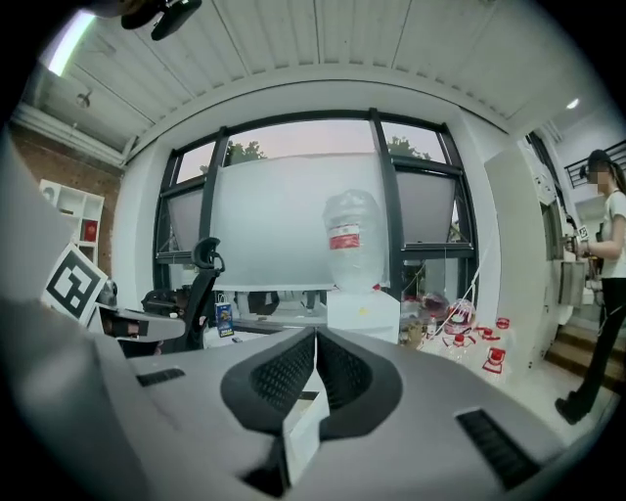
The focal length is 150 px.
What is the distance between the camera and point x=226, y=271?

1.264 meters

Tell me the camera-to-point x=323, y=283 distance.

1.187 meters

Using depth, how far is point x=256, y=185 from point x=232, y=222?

0.415 meters

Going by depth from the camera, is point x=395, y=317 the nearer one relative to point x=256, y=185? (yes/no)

yes

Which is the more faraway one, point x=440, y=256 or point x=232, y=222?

point x=232, y=222

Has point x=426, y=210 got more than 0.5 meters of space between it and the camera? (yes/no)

yes

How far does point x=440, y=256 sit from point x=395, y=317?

0.944 meters

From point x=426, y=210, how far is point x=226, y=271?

1.972 meters

